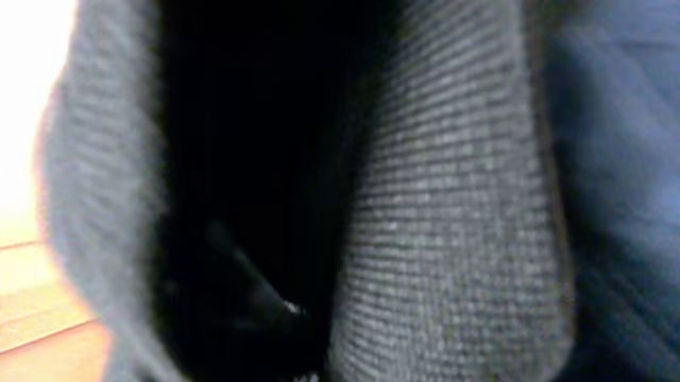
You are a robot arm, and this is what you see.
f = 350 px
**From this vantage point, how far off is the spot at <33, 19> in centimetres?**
Approx. 23.6cm

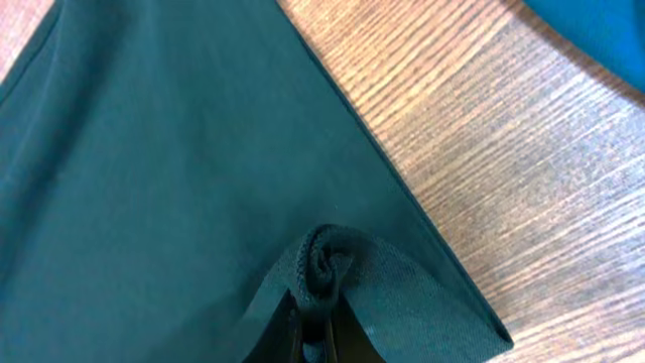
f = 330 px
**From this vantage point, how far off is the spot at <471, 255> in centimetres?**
Approx. 13.2cm

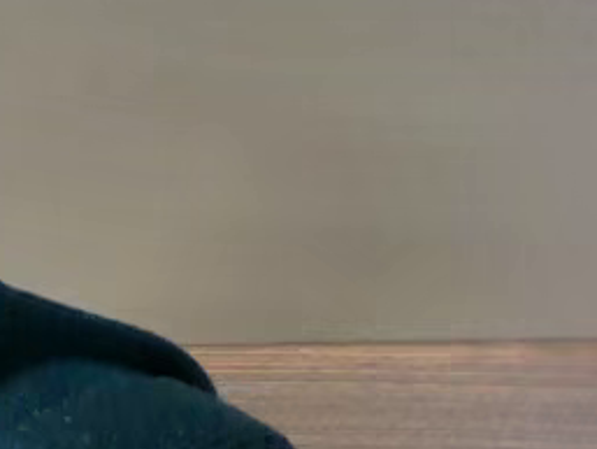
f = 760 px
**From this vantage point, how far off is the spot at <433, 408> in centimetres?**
Approx. 60.1cm

